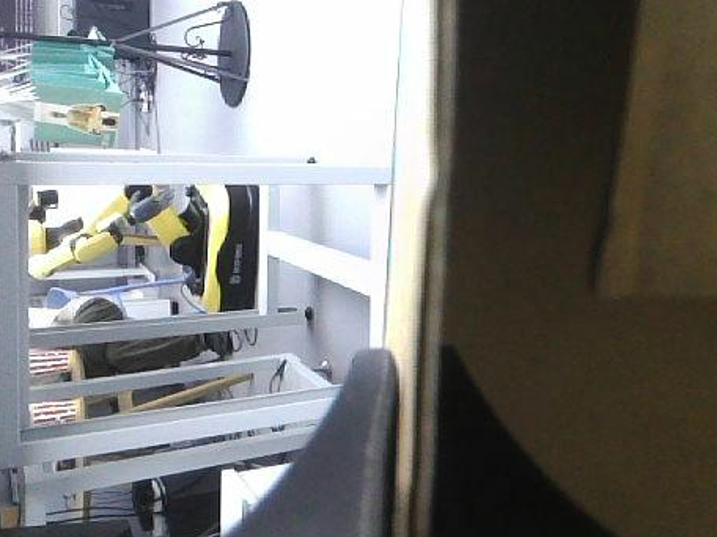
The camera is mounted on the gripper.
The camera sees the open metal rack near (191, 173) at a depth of 1698mm.
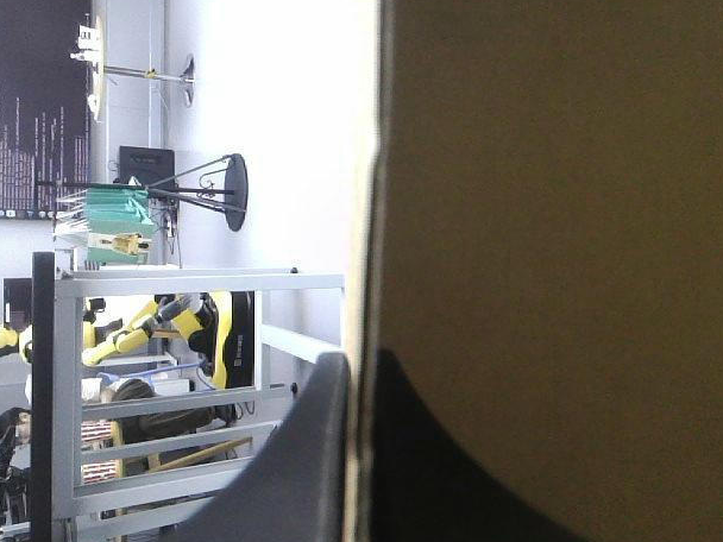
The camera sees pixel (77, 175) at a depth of 4252mm.
